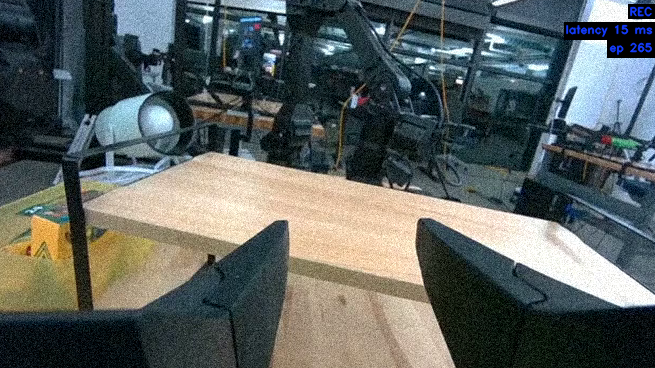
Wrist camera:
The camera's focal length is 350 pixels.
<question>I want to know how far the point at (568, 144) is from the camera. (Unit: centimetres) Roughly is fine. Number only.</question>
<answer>334</answer>
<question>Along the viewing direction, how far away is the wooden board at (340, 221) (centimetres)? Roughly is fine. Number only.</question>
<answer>29</answer>
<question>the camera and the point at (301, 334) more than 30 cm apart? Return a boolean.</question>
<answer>true</answer>
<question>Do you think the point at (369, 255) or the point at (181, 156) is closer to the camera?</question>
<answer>point at (369, 255)</answer>
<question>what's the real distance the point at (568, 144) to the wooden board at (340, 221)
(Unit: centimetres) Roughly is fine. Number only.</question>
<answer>385</answer>
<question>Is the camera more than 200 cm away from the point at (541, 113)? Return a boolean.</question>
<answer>true</answer>
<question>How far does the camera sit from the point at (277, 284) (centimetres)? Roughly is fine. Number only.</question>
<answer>9</answer>
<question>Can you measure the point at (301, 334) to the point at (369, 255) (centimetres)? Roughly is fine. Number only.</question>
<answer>17</answer>
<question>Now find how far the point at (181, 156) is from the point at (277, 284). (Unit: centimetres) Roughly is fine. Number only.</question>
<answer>59</answer>
